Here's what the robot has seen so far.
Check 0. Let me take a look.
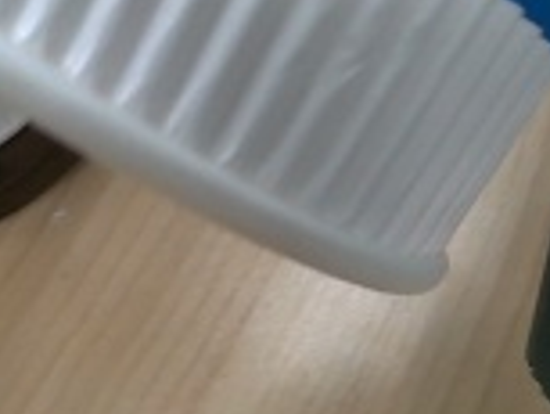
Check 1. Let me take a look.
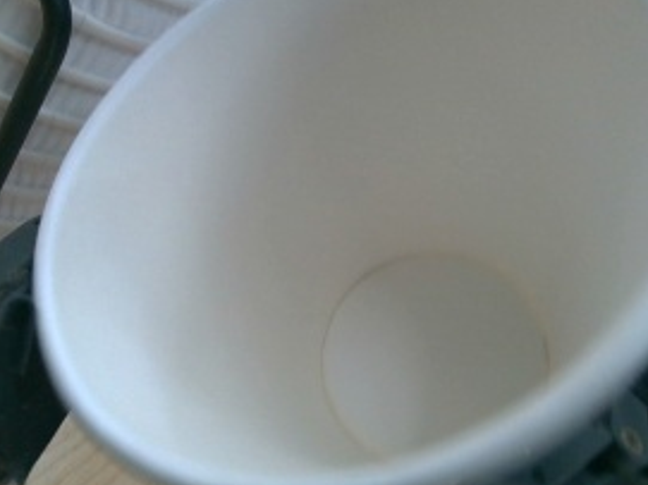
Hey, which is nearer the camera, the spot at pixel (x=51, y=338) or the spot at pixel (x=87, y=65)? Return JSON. {"answer": "spot at pixel (x=51, y=338)"}
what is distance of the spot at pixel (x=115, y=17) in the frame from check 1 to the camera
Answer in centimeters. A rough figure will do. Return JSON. {"answer_cm": 13}
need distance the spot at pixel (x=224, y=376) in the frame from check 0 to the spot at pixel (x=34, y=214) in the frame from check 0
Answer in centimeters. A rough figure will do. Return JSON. {"answer_cm": 7}
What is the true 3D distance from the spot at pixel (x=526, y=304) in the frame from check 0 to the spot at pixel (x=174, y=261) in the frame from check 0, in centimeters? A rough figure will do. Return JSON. {"answer_cm": 7}
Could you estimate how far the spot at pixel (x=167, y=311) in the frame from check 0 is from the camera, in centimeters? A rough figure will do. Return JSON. {"answer_cm": 18}
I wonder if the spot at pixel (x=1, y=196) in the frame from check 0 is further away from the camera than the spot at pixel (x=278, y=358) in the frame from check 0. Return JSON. {"answer": true}
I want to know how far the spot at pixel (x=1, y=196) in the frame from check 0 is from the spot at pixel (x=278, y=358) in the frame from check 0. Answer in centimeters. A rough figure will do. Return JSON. {"answer_cm": 9}
